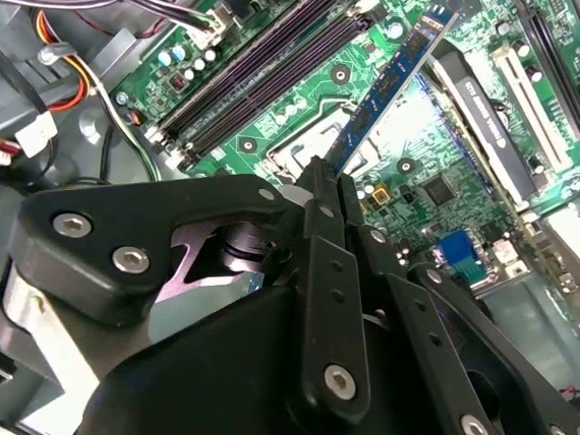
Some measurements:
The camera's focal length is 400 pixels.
<question>Order the spot at pixel [364, 280] and the spot at pixel [366, 174] by distance to the camera: which is closest?</question>
<answer>The spot at pixel [364, 280].</answer>
<question>From the camera, how far is the spot at pixel [283, 68] (inches)?</question>
<answer>9.3 in or so.</answer>
<question>Can you tell how much farther the camera is from the spot at pixel [408, 335] than from the spot at pixel [331, 396] (inches)?</question>
<answer>Depth difference is 0.9 in.</answer>
<question>Give me the range from the camera to the spot at pixel [68, 213]. I need it in inches.</question>
<answer>Approximately 3.0 in.</answer>
<question>For this image, is the spot at pixel [210, 342] less than 1 in away from the camera?</question>
<answer>No</answer>
